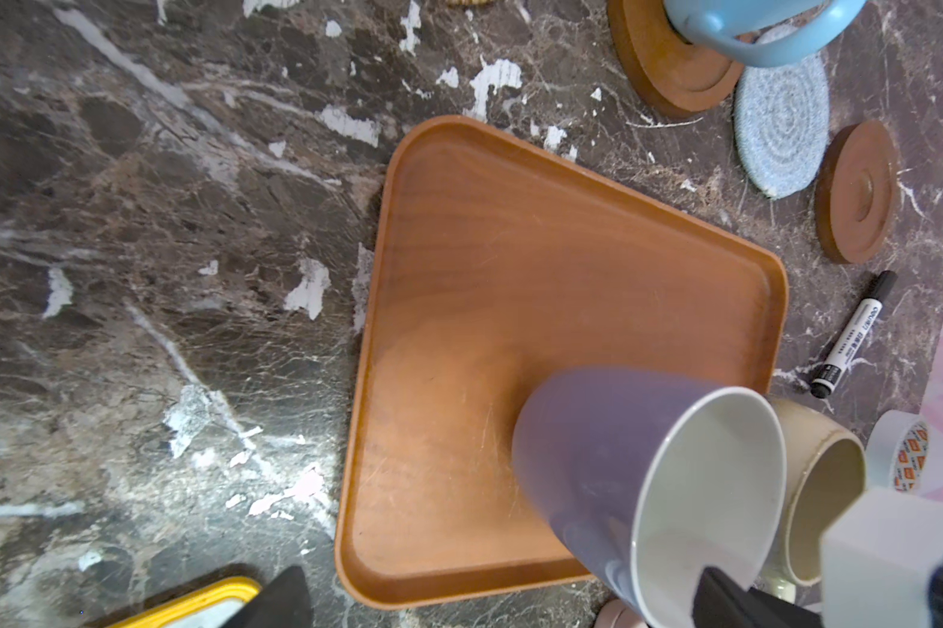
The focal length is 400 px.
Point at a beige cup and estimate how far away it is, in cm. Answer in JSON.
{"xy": [823, 487], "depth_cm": 25.0}
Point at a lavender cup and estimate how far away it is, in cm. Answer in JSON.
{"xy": [610, 475], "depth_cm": 13.9}
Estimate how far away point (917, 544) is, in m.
0.091
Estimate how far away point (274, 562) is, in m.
0.184
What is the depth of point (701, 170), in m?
0.270
